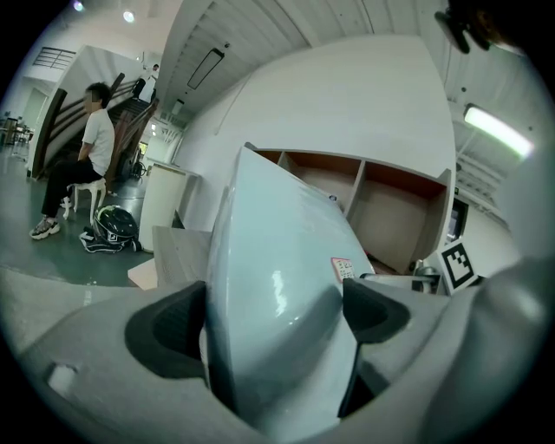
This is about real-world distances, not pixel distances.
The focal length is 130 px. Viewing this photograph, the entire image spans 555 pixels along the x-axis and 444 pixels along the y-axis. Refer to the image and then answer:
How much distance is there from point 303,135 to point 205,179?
3.557 ft

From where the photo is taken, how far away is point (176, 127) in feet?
11.63

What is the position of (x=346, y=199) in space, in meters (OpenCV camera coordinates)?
(0.261, -0.079, 0.463)

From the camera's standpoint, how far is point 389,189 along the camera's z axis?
37.0 cm

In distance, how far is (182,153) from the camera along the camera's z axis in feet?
8.03

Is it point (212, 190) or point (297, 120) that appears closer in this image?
point (297, 120)

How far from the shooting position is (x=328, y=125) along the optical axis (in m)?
0.54

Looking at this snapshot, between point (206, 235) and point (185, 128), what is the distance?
5.09 metres

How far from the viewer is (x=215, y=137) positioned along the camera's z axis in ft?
4.35

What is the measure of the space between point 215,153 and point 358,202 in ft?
4.55

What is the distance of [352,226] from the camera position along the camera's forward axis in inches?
16.96

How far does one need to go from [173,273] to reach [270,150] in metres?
0.61

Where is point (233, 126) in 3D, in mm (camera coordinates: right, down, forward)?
(-439, -944, 1108)

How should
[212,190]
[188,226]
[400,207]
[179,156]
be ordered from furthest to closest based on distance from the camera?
[179,156] > [188,226] > [212,190] > [400,207]

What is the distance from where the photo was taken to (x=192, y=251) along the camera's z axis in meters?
0.51

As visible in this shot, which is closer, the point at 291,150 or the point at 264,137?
the point at 291,150

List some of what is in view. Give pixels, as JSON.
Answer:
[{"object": "seated person", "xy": [81, 168]}, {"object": "helmet", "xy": [114, 226]}]

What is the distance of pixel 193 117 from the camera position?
117.06 inches
